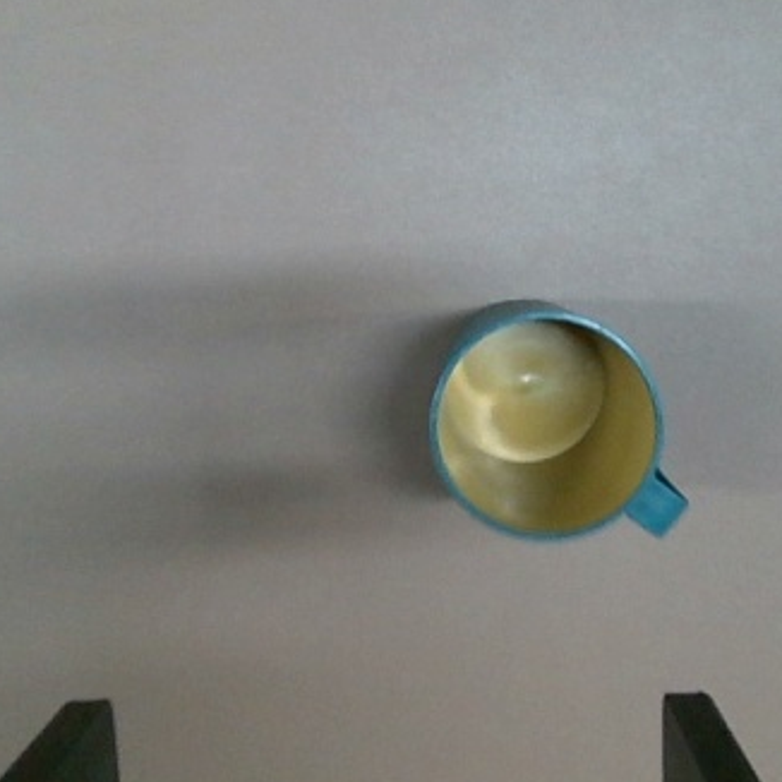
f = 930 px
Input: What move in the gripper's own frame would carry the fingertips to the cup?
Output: Right 2 inches; up 1 inch; forward 10 inches.
